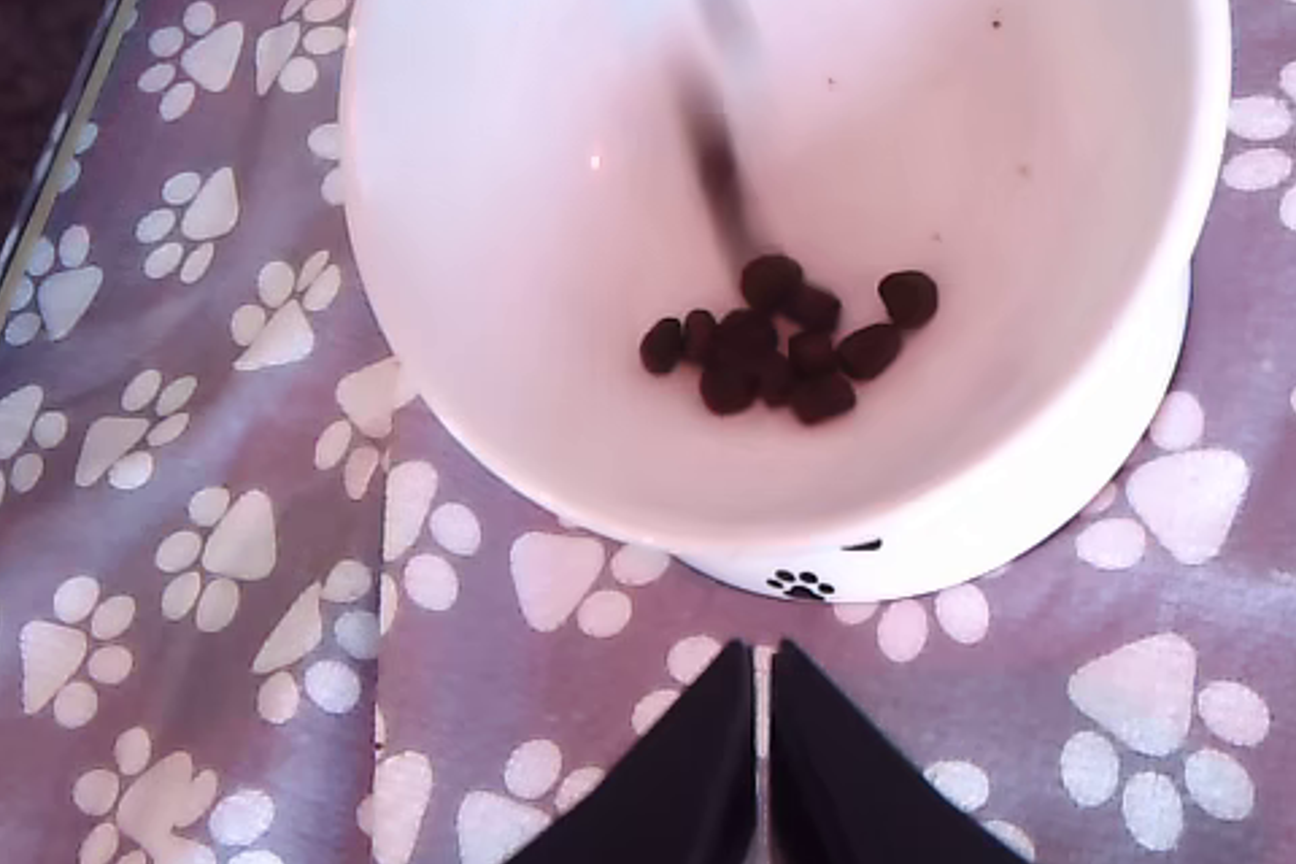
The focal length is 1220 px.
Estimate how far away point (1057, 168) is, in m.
0.176
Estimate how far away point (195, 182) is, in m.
0.304
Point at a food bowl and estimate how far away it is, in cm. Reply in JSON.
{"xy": [973, 90], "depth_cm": 19.2}
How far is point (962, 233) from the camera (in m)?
0.190
